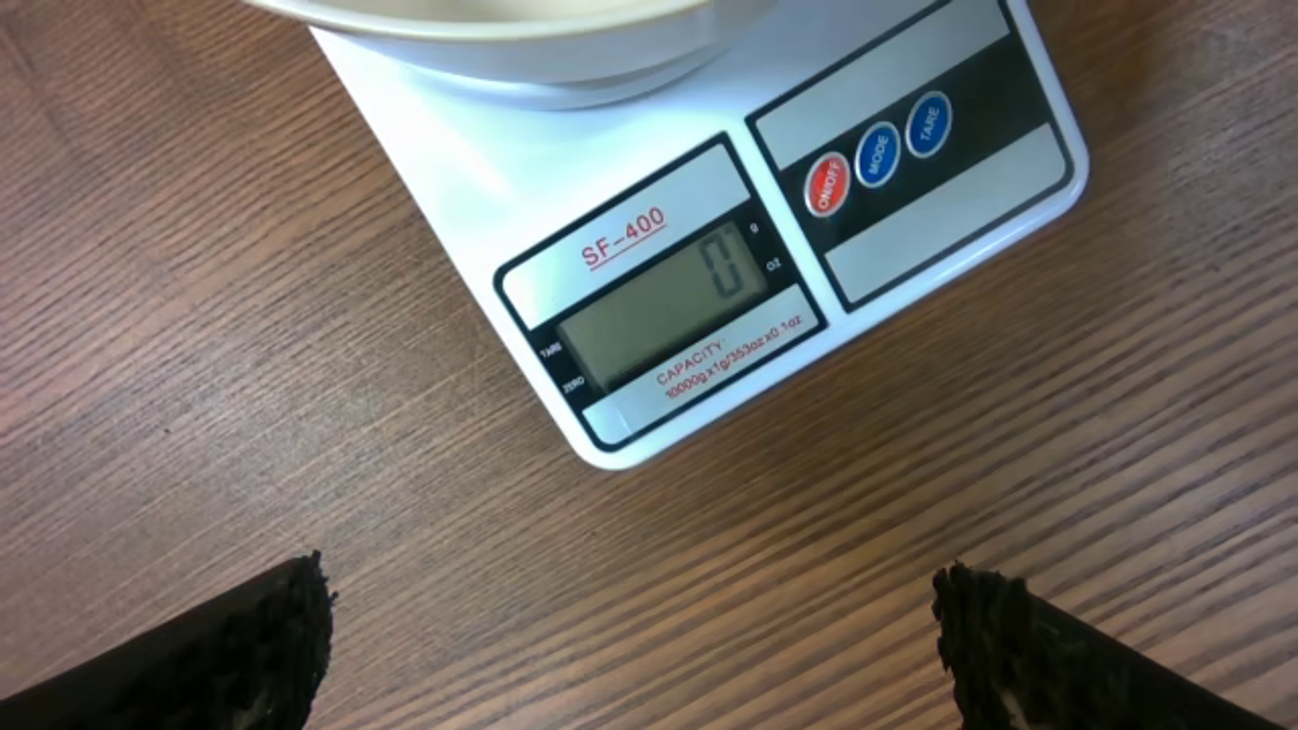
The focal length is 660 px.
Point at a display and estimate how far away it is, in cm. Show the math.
Position in the image: (704, 282)
Edges: (578, 360), (751, 254)
Apparent size = √((751 − 578)² + (360 − 254)²) = 203 px
Actual size ≈ 5.1 cm
Distance from the camera = focal length × actual size ÷ apparent size = 660 × 5.1 ÷ 203 = 16.6 cm
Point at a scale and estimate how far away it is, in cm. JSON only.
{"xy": [692, 230], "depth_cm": 16.2}
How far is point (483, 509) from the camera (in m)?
0.190
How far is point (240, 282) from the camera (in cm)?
18.4
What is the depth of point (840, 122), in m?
0.159
